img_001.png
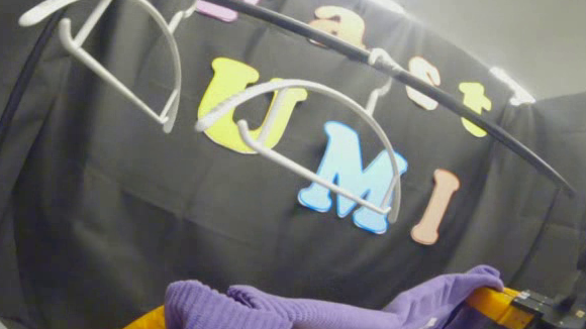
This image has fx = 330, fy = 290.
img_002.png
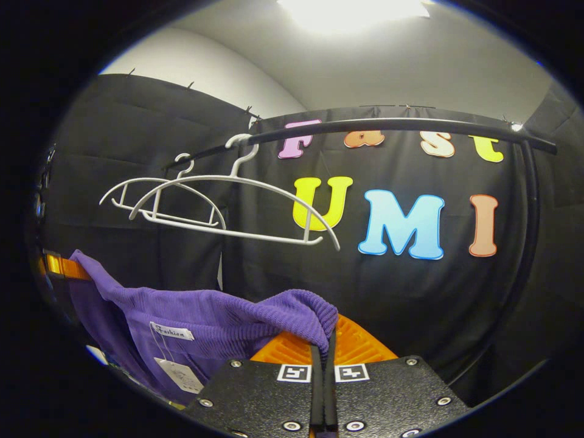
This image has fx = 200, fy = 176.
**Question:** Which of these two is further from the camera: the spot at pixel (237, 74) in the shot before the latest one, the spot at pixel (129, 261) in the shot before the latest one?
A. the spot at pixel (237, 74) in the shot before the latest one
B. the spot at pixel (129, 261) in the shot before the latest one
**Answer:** A

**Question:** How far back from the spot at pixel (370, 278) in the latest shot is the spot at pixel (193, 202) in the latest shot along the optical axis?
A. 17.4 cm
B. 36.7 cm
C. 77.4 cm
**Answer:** B

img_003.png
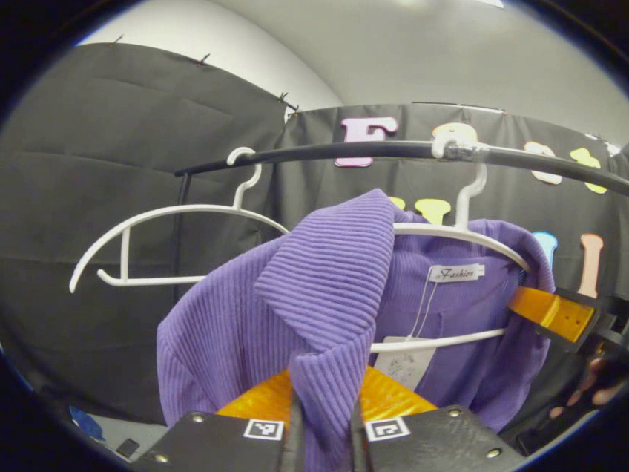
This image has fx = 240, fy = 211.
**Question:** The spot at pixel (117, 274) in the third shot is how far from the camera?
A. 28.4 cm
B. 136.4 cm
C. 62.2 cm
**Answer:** C

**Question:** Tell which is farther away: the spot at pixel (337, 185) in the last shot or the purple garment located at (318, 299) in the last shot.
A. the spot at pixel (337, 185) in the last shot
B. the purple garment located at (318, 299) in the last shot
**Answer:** A

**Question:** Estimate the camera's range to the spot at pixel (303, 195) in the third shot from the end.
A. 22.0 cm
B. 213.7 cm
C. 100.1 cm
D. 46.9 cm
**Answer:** C

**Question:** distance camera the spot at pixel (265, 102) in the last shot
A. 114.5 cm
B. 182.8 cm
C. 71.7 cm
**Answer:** A

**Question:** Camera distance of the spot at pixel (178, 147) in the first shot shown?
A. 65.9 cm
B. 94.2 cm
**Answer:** B

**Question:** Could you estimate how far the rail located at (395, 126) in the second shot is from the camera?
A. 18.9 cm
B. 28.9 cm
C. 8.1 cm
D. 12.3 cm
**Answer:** A

